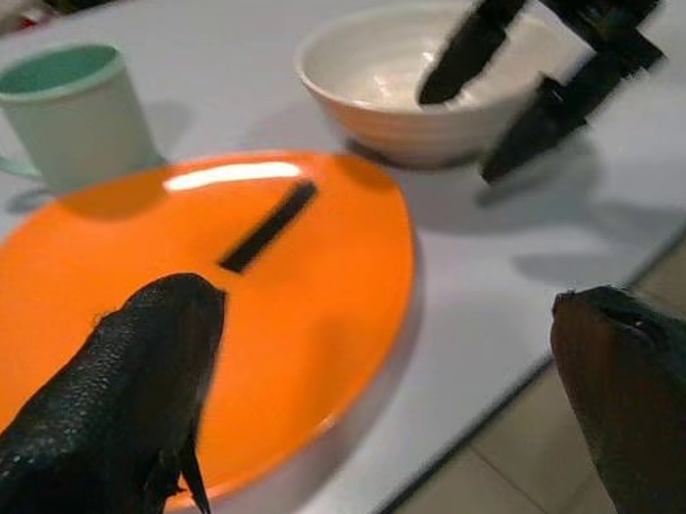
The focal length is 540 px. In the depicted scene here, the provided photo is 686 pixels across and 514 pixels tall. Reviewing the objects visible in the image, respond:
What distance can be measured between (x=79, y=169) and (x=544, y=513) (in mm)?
840

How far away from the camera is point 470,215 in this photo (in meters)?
0.301

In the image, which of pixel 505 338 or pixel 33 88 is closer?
pixel 505 338

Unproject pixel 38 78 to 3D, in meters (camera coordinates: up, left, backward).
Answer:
(0.114, 0.193, -0.338)

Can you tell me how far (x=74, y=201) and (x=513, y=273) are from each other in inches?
10.15

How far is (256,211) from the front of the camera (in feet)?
1.040

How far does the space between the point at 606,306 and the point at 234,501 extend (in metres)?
0.161

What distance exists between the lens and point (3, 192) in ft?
1.207

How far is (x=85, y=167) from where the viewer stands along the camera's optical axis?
1.046ft

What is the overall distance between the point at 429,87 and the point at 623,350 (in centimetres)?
24.6

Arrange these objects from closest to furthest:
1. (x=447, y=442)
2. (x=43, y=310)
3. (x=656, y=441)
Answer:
(x=656, y=441), (x=447, y=442), (x=43, y=310)

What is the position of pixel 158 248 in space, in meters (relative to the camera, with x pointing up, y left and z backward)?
(0.005, 0.104, -0.303)

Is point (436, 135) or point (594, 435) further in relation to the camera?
point (436, 135)

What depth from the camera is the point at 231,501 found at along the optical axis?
0.196 metres

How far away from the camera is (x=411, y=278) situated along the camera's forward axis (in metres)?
0.255

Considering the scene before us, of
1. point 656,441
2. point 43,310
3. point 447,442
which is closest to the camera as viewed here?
point 656,441

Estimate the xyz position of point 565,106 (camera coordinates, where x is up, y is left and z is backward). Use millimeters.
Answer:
(67, -99, -237)

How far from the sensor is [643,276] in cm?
26.6

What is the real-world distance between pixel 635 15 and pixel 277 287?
0.193 meters

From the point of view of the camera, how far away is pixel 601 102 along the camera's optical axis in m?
0.232

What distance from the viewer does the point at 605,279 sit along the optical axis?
0.850 feet

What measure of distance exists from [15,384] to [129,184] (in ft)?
0.473

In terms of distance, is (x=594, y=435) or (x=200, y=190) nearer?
(x=594, y=435)
